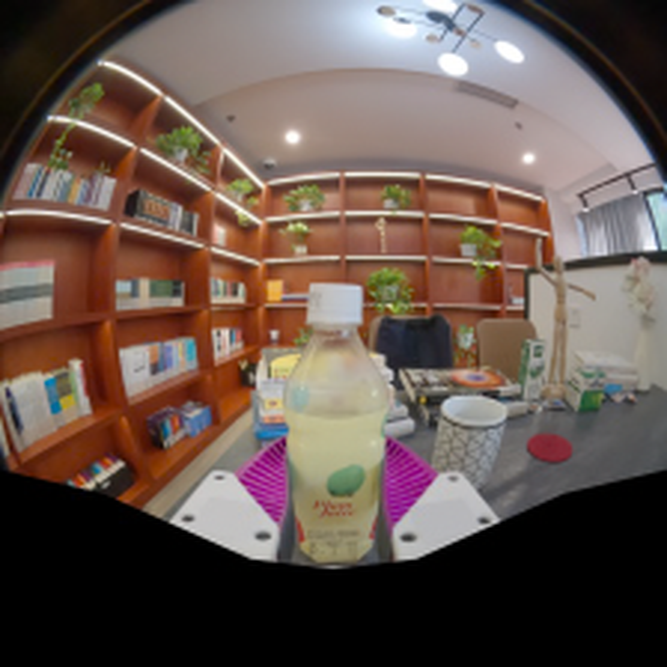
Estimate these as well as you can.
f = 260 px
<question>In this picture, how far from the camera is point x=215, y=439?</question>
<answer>That's 66.3 in.</answer>
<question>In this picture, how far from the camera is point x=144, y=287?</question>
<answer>That's 47.4 in.</answer>
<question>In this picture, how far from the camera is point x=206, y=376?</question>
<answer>That's 67.9 in.</answer>
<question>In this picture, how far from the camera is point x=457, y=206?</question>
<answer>That's 92.5 in.</answer>
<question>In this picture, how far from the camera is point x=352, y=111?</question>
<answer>That's 58.0 in.</answer>
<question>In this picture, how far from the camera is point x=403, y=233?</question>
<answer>That's 96.3 in.</answer>
